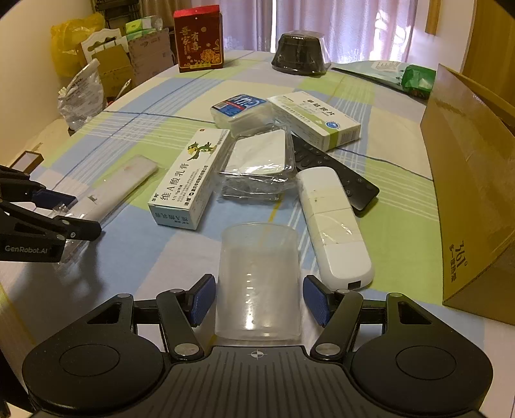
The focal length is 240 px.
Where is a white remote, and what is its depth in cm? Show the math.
Position in the image: (333, 225)
Edge pixels: (309, 235), (357, 222)
Size in pixels = √((357 − 309)² + (235 − 222)²) = 50 px
True size ≈ 3.8 cm
Distance from the camera = focal length × true size / size in pixels = 240 × 3.8 / 50 = 18.2 cm
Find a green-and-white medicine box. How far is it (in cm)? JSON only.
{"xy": [317, 119], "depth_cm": 27.1}
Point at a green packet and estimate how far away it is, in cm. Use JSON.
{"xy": [399, 79], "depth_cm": 40.8}
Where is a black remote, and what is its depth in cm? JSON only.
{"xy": [358, 188], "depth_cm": 21.0}
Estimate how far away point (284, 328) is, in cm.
11.3
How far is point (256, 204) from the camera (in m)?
0.21
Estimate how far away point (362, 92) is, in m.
0.40
